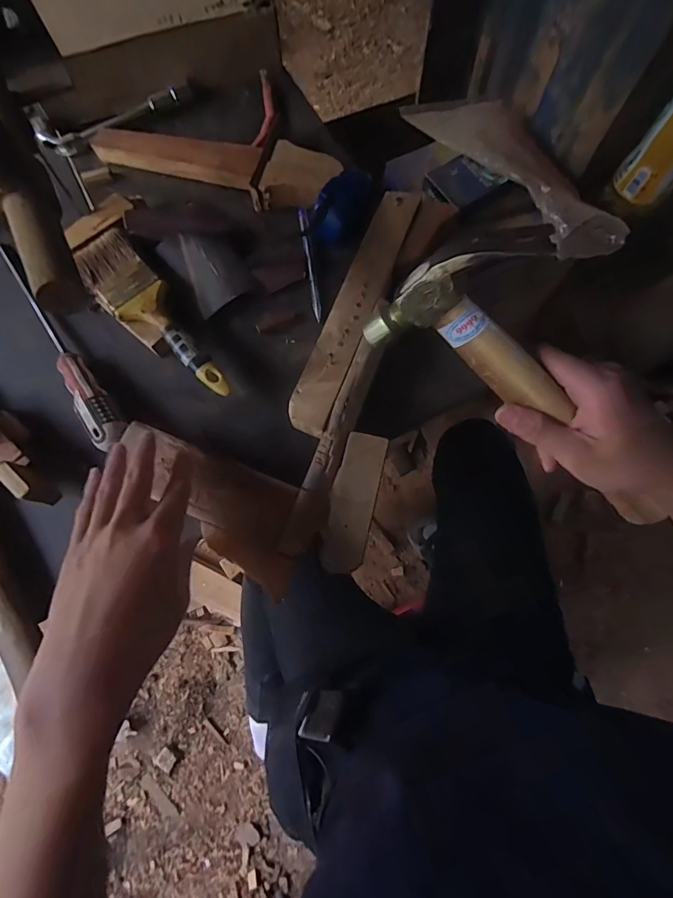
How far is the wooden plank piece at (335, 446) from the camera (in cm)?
37.7
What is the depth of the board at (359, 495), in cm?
36.8
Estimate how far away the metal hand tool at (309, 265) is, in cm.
46.1
